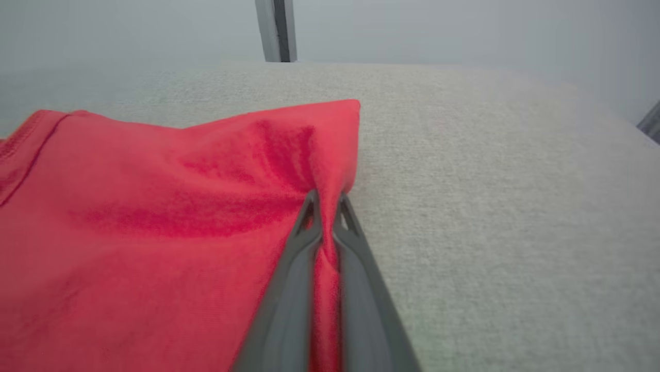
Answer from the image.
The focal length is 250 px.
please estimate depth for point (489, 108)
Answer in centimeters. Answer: 22.1 cm
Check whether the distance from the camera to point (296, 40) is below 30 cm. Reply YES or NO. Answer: NO
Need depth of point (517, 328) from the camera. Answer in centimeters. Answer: 10.4 cm
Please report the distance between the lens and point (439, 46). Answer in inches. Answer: 21.4 in
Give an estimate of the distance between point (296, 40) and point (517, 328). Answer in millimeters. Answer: 633 mm
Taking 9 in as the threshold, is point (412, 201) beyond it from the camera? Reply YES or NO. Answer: NO
